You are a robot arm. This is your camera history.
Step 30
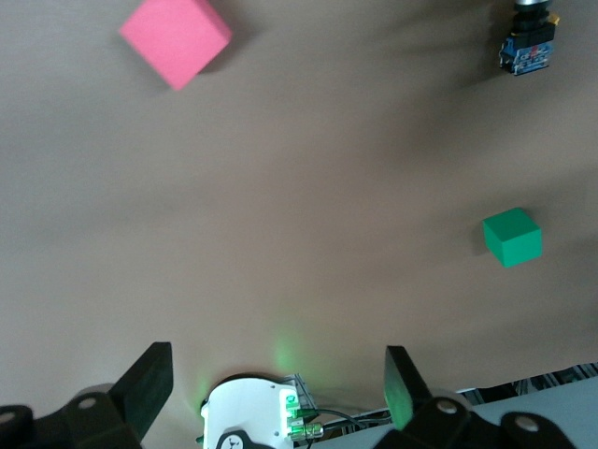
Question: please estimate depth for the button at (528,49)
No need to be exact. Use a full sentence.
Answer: The distance between the camera and the button at (528,49) comes out to 0.34 m.

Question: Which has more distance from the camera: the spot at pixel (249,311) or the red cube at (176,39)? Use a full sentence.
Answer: From the camera's viewpoint, the farther of the red cube at (176,39) and the spot at pixel (249,311) is the spot at pixel (249,311).

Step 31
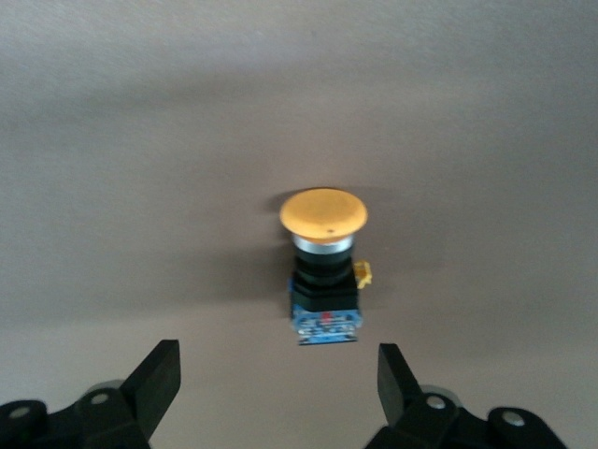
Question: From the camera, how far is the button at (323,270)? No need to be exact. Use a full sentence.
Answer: Relative to the camera, the button at (323,270) sits at a depth of 0.17 m.

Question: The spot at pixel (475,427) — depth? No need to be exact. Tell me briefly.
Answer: The spot at pixel (475,427) sits 0.10 m from the camera.

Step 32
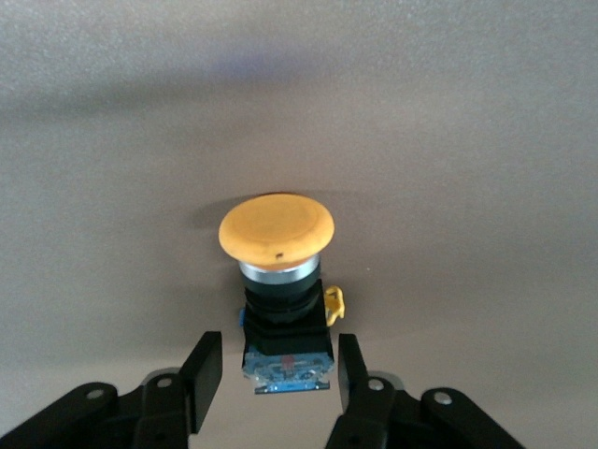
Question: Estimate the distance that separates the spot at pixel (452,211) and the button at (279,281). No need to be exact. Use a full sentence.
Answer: Taking depth into account, the spot at pixel (452,211) and the button at (279,281) are 0.07 m apart.

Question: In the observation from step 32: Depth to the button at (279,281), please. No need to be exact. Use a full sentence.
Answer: Along the camera's viewing axis, the button at (279,281) is 0.12 m out.

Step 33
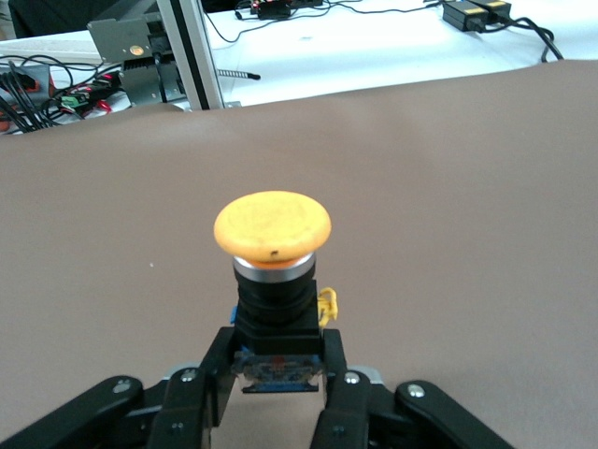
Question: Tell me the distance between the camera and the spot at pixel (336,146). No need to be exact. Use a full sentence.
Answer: The distance from the camera to the spot at pixel (336,146) is 0.40 m.

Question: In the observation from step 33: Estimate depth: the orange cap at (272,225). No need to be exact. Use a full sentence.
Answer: The orange cap at (272,225) appears at a camera distance of 0.11 m.

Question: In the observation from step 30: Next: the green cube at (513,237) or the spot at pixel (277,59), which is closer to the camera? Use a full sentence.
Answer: From the camera's viewpoint, the closer of the green cube at (513,237) and the spot at pixel (277,59) is the spot at pixel (277,59).

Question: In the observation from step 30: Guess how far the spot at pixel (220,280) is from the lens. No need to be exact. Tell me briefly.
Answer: The spot at pixel (220,280) sits 0.51 m from the camera.

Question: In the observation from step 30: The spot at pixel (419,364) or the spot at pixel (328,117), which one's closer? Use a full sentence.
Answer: Checking the spot at pixel (328,117) against the spot at pixel (419,364), the one with less depth is the spot at pixel (328,117).

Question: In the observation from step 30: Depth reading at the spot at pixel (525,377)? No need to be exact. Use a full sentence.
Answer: The spot at pixel (525,377) has a depth from the camera of 0.75 m.

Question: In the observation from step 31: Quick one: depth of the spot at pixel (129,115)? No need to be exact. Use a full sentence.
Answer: Relative to the camera, the spot at pixel (129,115) sits at a depth of 0.16 m.

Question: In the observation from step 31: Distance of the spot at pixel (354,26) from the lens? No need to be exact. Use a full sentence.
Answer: Measured from the camera, the spot at pixel (354,26) is 0.15 m away.

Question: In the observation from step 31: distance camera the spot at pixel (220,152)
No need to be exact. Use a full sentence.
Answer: The spot at pixel (220,152) is at a depth of 0.17 m.

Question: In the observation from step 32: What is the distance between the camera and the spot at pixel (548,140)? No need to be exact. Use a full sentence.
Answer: The z-distance from the camera to the spot at pixel (548,140) is 0.13 m.

